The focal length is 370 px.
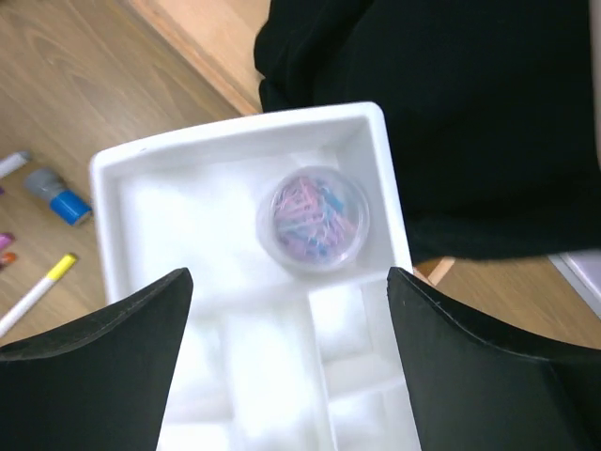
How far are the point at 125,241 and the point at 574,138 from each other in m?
0.24

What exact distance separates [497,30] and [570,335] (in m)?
0.56

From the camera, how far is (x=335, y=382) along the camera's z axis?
0.22 meters

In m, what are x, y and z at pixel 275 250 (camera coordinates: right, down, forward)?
(-0.018, 0.015, 0.243)

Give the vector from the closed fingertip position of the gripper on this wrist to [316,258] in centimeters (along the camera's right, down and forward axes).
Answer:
(1.4, -0.1, 6.8)

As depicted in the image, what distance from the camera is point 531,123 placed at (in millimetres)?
163

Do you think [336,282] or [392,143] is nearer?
[336,282]

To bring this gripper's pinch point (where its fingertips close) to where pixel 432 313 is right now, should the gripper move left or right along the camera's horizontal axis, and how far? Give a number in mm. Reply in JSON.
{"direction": "right", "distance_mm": 41}

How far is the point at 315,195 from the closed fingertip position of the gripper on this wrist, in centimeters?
9.2

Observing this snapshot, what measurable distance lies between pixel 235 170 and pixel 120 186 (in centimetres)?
7.2

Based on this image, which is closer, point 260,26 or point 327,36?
point 327,36

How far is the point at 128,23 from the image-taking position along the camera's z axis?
43.3 centimetres

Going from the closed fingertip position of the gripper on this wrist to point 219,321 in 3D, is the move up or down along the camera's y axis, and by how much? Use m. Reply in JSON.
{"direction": "down", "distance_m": 0.042}

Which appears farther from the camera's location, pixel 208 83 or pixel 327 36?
pixel 208 83

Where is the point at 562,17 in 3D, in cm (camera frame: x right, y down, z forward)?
(9.9, -8.0, 13.9)

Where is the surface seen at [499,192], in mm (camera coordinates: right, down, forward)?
(101, -18, 188)

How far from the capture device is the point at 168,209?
24.0cm

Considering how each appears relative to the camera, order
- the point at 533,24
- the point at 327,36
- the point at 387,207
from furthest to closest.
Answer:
the point at 327,36, the point at 387,207, the point at 533,24

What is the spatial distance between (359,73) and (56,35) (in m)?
0.38

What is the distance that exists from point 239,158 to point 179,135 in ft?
0.15

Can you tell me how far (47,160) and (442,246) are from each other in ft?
1.41

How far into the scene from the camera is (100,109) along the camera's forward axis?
423mm

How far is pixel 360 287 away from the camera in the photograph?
263mm

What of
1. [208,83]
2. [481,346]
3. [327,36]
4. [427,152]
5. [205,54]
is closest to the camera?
[481,346]

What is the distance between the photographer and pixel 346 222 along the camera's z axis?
227mm

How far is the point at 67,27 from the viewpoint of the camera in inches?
16.50

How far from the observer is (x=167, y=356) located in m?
0.12
